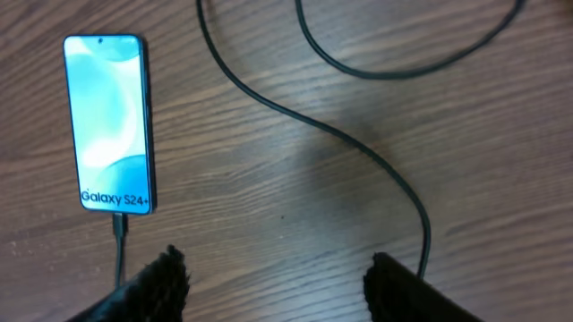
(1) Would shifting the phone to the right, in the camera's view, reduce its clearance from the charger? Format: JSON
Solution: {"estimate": "yes"}
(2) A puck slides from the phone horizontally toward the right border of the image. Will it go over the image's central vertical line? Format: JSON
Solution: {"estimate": "yes"}
